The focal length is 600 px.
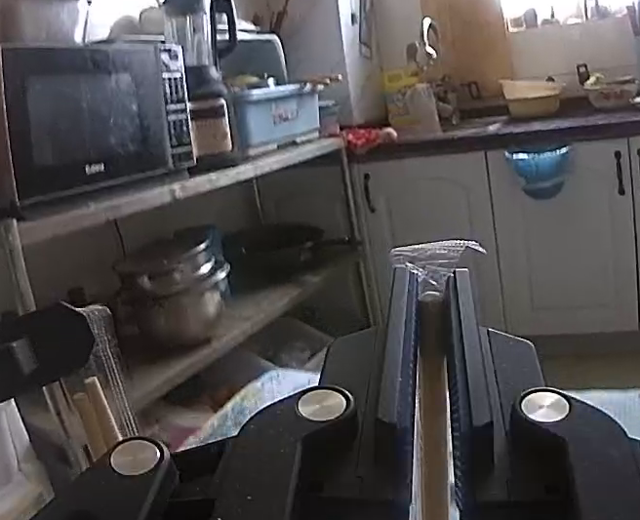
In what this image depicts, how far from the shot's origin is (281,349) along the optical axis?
1550 mm

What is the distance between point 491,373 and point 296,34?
2.126 m

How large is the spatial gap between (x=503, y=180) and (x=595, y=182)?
0.864ft

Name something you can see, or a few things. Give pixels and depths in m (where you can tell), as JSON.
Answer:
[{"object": "long pale wooden stick", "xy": [433, 457]}, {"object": "microwave", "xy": [85, 125], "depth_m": 1.009}]

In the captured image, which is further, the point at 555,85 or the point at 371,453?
the point at 555,85

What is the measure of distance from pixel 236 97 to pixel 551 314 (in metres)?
1.095

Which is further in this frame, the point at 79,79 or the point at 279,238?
the point at 279,238

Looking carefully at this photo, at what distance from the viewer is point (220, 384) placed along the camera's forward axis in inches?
57.96

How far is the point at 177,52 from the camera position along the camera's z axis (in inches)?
48.12

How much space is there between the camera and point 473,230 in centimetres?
172.0

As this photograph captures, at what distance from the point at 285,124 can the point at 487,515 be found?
5.358 ft

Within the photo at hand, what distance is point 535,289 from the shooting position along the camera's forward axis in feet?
5.560

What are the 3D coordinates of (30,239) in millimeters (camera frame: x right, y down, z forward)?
(-466, -12, 885)

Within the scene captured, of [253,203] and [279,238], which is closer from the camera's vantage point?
[279,238]

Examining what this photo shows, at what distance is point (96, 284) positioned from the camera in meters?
1.435

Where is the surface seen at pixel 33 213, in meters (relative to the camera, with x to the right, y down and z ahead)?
(-0.478, -0.056, 0.916)

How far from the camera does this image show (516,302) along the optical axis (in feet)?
5.709

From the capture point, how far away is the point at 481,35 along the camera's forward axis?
2033 millimetres
